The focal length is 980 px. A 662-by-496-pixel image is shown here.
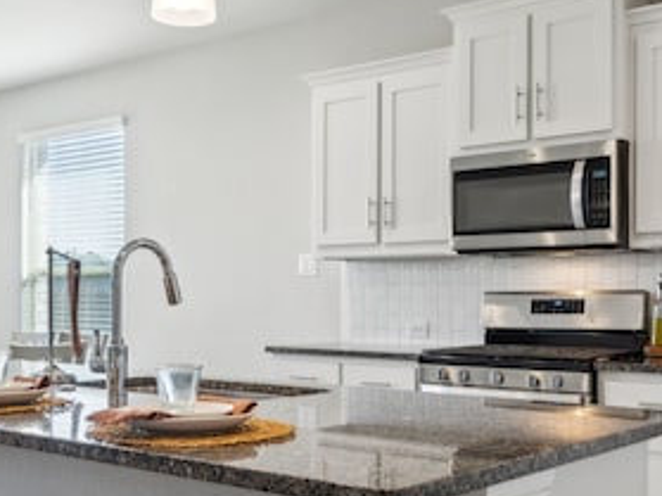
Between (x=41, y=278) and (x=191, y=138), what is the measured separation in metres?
1.83

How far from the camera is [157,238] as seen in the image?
243 inches

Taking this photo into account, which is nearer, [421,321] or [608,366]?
[608,366]

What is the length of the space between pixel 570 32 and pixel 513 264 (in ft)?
3.54

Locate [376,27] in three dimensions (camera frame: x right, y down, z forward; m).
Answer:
(0.23, -1.13, 5.13)

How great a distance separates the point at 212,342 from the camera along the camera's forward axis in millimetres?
5787

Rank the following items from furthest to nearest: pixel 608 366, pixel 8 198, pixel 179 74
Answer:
1. pixel 8 198
2. pixel 179 74
3. pixel 608 366

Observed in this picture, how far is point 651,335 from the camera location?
403 cm

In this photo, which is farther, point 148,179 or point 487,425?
point 148,179

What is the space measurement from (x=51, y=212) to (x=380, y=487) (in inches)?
239

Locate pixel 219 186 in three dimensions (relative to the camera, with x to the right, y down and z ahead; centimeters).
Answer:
(-66, -36, 579)

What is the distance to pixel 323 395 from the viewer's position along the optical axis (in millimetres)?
2373

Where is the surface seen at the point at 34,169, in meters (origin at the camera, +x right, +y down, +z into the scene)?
(-2.15, -0.57, 7.01)

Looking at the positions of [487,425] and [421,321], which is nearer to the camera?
[487,425]

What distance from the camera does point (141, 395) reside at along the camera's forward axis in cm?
246

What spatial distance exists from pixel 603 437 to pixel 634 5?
8.94ft

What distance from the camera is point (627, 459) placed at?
1.96 meters

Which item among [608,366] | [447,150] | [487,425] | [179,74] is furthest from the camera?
[179,74]

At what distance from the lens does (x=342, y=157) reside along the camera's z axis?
477cm

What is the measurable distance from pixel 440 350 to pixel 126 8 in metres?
2.52

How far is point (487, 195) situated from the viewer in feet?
13.8

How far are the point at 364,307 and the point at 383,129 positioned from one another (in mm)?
953

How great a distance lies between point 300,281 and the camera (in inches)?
212
